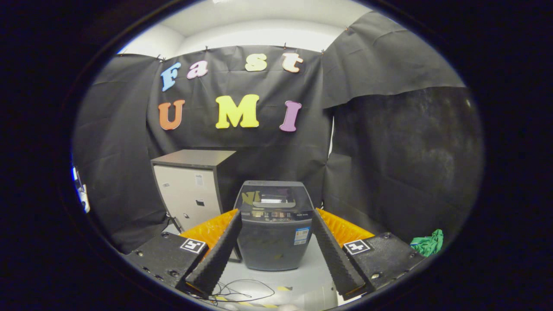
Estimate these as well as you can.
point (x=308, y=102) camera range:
109.0 centimetres
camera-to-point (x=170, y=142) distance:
94.8 centimetres
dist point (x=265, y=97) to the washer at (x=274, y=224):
102.2 centimetres
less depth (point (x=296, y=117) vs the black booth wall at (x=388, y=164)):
the black booth wall at (x=388, y=164)
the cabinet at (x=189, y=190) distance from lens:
49.7 centimetres
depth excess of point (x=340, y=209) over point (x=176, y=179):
43.1 centimetres
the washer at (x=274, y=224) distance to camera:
53.5 centimetres
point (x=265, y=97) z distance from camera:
102.9 centimetres
